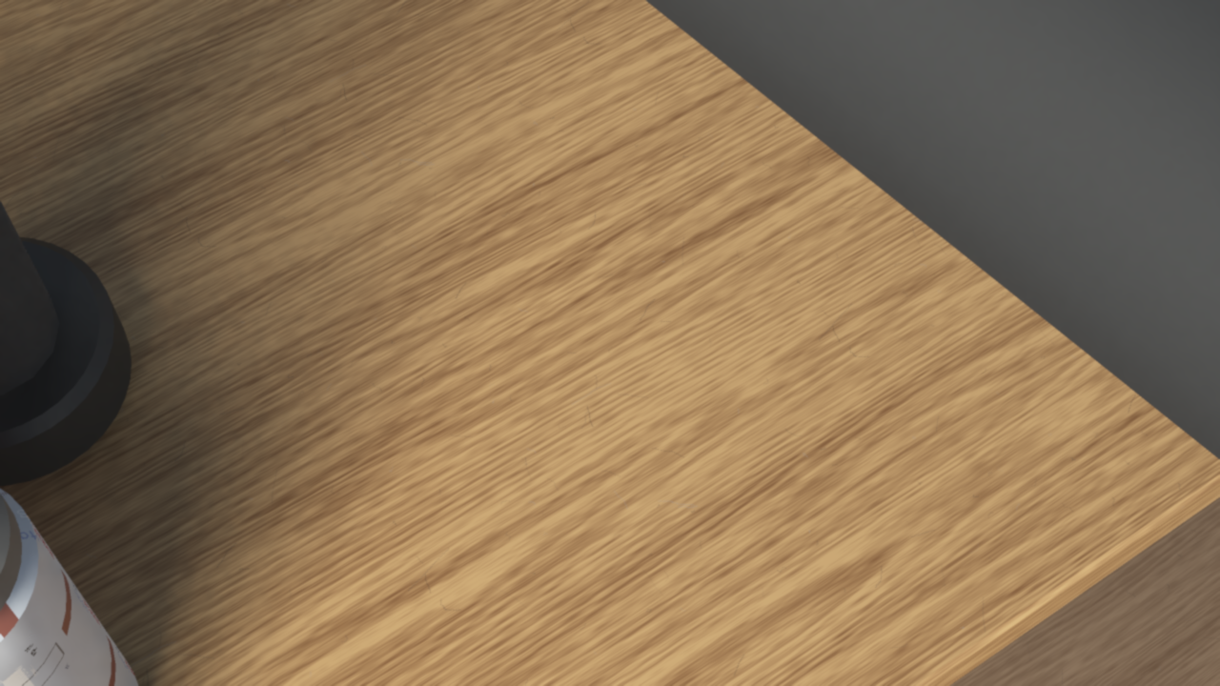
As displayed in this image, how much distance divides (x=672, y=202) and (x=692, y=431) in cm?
10.0

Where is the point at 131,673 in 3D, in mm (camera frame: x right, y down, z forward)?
(-157, 108, 577)

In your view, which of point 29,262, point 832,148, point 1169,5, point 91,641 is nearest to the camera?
point 1169,5

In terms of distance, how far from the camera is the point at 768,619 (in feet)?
1.980

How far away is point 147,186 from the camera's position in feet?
2.265

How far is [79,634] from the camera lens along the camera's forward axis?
0.510 meters

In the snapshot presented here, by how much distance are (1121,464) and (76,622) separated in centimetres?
36.2

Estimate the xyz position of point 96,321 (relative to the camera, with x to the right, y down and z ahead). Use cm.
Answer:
(-18.1, -0.8, 62.0)

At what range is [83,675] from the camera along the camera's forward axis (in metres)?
0.518

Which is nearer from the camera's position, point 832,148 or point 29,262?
point 832,148

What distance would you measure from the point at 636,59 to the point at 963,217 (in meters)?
0.557

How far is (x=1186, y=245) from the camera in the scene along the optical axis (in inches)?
6.47

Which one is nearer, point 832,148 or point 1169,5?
point 1169,5

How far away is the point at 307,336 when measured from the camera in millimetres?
657

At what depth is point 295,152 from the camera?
0.699 metres

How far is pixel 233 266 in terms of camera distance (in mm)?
673

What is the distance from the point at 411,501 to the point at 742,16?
46.7 cm

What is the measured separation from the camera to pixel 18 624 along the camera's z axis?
466mm

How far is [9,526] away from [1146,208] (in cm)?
36.5

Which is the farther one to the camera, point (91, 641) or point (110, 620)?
point (110, 620)

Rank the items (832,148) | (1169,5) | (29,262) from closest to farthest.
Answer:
(1169,5) < (832,148) < (29,262)

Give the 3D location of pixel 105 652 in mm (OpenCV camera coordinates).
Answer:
(-154, 95, 539)
